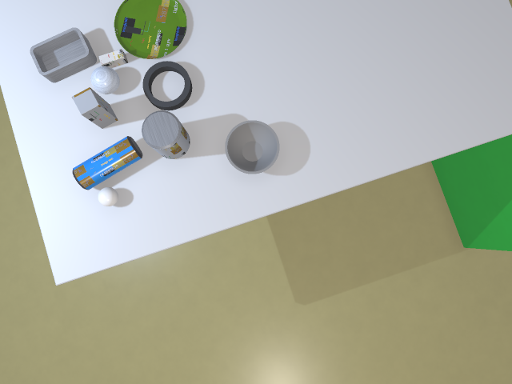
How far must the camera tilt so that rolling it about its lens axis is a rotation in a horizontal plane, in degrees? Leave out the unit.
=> 6
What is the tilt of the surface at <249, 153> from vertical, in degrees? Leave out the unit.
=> 90
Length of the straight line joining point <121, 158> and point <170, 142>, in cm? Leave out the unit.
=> 12.7
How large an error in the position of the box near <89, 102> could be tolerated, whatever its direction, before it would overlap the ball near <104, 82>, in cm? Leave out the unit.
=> 1.5
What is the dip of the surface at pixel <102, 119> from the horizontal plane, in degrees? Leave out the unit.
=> 90
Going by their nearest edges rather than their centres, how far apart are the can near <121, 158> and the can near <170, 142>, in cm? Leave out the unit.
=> 2.9
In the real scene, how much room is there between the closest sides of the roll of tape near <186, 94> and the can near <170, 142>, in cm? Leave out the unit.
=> 3.3
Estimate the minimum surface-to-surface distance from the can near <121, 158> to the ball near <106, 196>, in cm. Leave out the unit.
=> 1.3
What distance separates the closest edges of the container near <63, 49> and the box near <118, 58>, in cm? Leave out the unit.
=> 1.5
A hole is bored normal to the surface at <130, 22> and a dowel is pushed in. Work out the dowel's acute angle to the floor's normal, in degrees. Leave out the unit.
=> 0
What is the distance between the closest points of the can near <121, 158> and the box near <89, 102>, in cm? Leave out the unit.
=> 5.2
